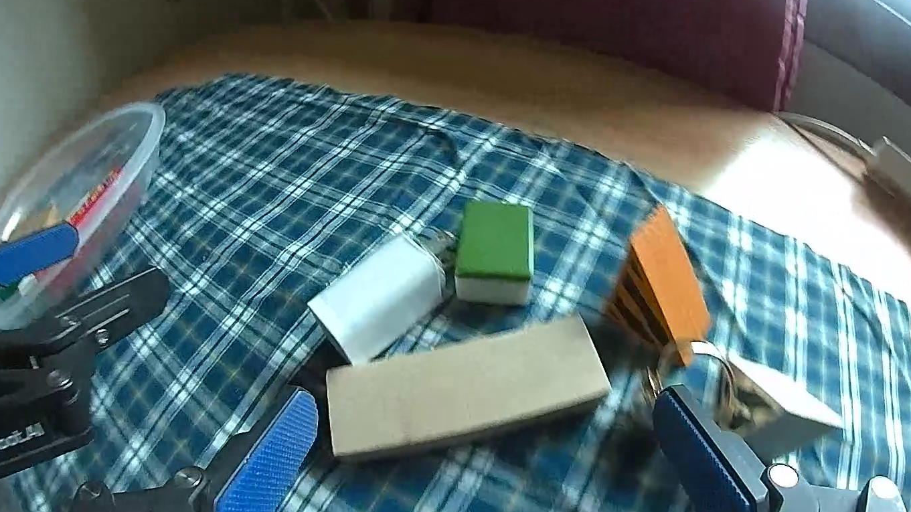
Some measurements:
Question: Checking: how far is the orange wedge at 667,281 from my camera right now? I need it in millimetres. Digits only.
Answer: 140

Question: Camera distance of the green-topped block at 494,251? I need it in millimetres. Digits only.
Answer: 157

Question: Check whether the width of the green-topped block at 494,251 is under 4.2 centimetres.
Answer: yes

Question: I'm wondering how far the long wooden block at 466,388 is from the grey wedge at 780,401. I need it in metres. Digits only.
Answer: 0.10

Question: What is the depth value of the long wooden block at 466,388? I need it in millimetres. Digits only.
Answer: 125

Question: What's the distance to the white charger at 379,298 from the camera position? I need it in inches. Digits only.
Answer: 5

